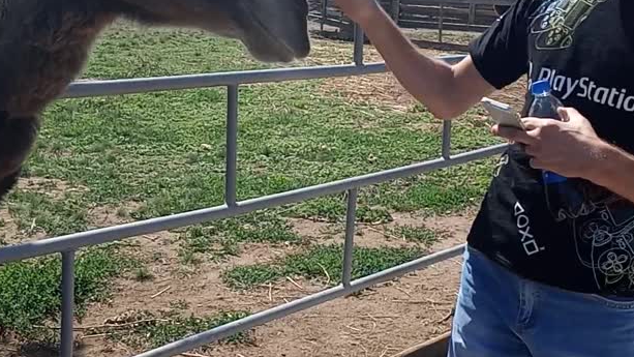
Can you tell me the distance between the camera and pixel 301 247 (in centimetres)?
526

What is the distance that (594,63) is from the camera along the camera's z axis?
196cm

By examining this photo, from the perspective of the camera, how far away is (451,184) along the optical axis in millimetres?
6768

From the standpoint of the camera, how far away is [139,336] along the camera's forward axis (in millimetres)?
4007

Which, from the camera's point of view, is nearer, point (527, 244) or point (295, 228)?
point (527, 244)

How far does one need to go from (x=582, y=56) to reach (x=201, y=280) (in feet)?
9.92

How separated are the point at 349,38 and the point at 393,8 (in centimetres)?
103

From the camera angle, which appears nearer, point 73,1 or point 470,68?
point 73,1

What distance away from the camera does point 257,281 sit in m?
4.73

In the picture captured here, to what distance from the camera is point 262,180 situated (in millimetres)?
6372

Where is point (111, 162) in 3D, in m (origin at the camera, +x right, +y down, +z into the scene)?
(-1.39, -0.10, 6.55)

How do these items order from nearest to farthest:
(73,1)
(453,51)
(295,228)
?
1. (73,1)
2. (295,228)
3. (453,51)

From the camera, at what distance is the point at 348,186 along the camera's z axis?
3.69 m

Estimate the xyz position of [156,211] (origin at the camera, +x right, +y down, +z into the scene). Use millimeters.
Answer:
(-912, 188, 5524)

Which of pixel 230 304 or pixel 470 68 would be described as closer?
pixel 470 68

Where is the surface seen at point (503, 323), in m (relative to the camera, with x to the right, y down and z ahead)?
(0.42, 0.33, 2.19)

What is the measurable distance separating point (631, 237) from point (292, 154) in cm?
533

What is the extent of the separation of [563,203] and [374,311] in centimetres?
258

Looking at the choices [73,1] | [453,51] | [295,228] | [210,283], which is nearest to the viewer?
[73,1]

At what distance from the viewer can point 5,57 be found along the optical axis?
202cm

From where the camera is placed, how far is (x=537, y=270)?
2104 mm

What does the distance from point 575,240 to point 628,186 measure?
0.78 ft

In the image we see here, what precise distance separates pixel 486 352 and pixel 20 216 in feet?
11.8
